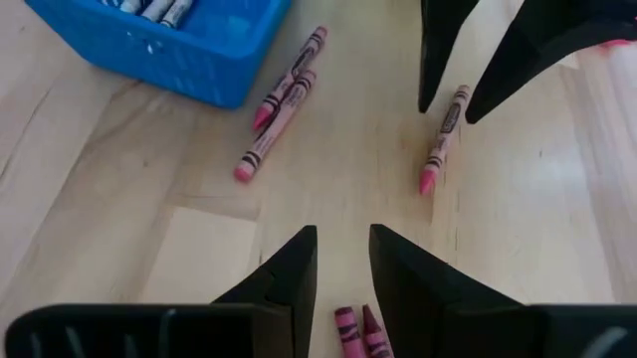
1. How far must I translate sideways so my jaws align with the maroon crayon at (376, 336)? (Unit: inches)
About 0.6 inches to the right, I think.
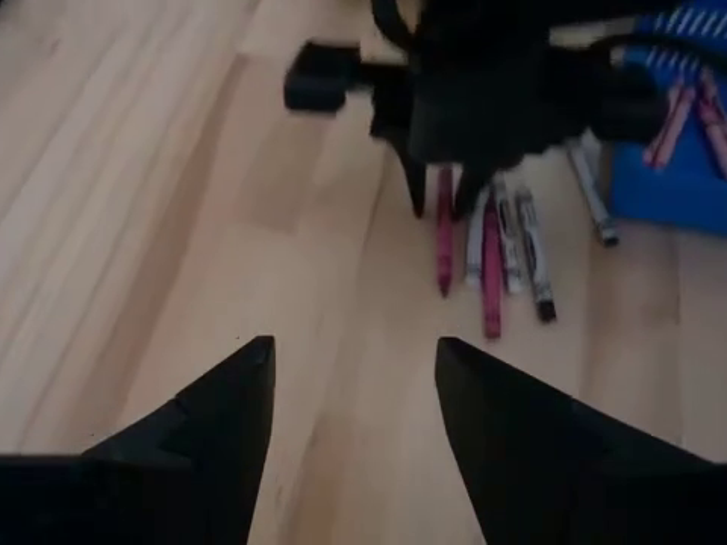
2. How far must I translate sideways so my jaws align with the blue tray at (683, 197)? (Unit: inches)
About 7.4 inches to the right, I think.
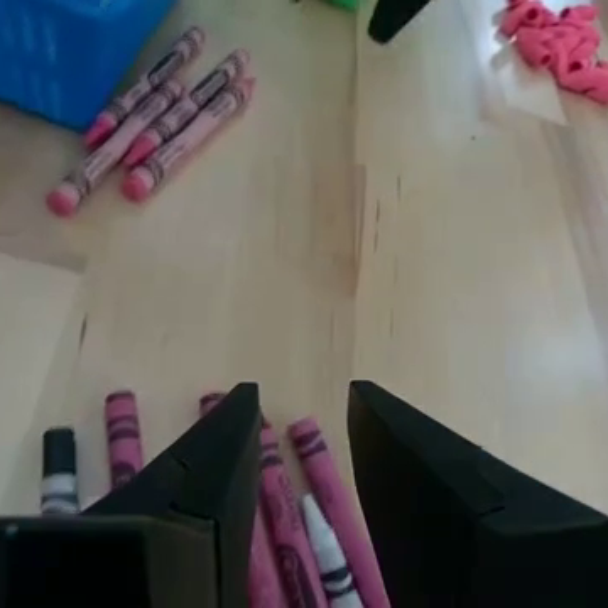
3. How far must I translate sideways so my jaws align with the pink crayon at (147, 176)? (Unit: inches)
About 2.0 inches to the left, I think.
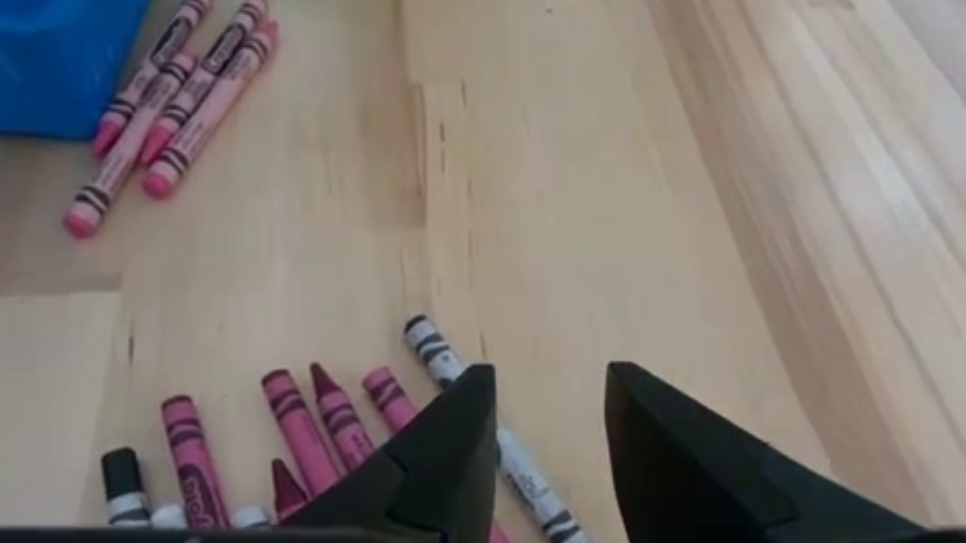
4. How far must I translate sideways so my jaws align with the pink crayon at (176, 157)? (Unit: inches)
About 4.6 inches to the left, I think.
